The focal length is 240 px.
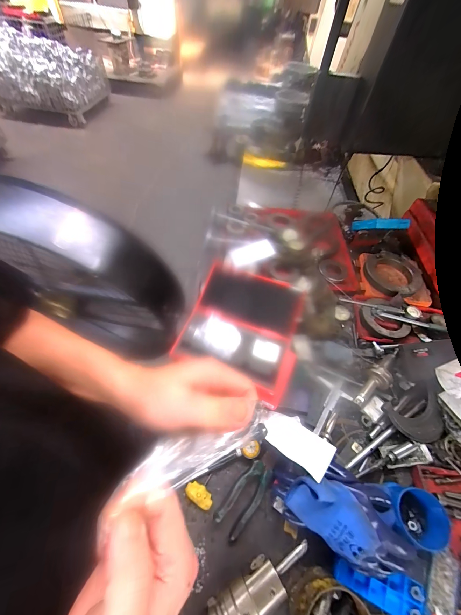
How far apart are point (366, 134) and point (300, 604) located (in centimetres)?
126.4

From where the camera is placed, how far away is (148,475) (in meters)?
0.17

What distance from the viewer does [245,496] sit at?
461 mm

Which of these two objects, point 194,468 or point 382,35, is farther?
point 382,35

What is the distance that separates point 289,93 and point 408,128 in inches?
66.40

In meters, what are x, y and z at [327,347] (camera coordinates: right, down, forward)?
(0.260, 0.108, 0.642)

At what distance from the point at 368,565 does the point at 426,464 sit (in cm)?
24.3

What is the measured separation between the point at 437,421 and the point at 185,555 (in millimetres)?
641

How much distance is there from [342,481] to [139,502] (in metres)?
0.41

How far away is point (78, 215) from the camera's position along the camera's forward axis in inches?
24.45

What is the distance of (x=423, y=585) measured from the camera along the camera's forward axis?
38.7 cm

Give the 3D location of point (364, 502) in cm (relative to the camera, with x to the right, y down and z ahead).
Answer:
(22.3, 32.4, 39.7)

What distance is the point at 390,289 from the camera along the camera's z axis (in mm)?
711

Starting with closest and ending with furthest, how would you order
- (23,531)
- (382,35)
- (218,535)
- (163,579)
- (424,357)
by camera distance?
1. (163,579)
2. (23,531)
3. (218,535)
4. (424,357)
5. (382,35)

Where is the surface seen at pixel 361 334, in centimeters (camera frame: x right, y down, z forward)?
(37.1, 7.7, 68.0)

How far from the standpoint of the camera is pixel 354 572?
39.3 centimetres

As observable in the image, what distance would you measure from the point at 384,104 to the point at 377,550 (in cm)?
114.6

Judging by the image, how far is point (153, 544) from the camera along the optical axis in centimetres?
15.6

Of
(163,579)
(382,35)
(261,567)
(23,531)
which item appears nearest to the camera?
(163,579)

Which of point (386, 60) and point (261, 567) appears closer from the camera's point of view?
point (261, 567)

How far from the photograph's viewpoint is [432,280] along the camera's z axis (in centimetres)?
74.1

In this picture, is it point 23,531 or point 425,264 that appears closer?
point 23,531

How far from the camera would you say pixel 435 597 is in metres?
0.38
